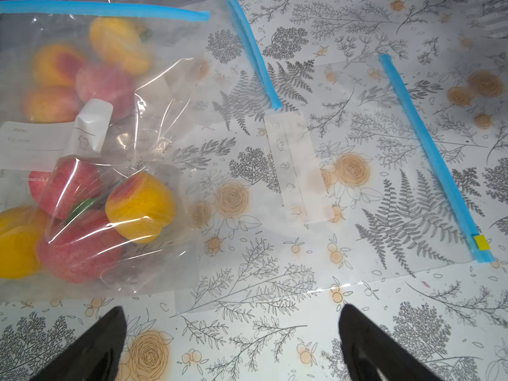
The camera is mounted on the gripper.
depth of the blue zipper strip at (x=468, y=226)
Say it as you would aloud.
nine inches

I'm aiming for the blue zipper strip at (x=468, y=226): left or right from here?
right

